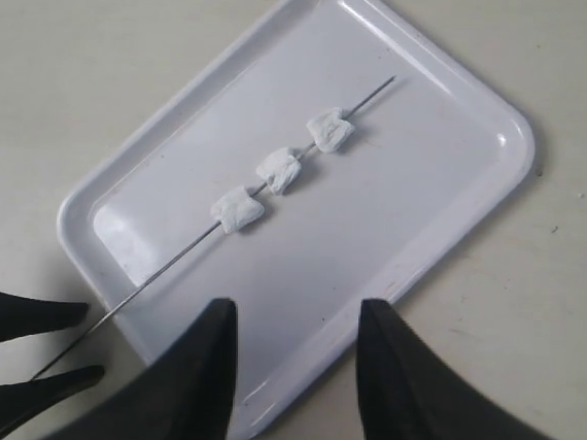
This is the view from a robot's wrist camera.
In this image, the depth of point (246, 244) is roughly 0.318 m.
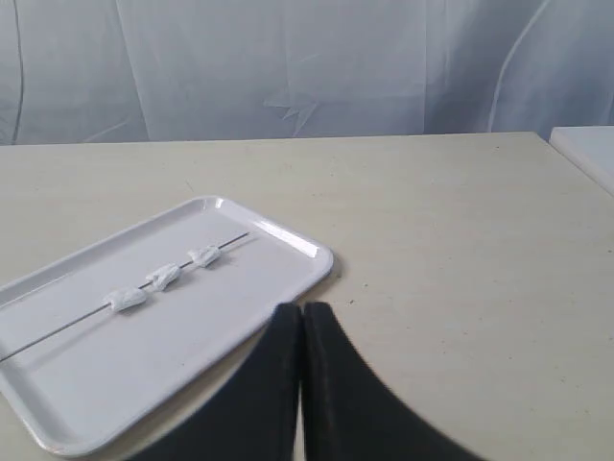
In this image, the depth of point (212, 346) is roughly 0.351 m.
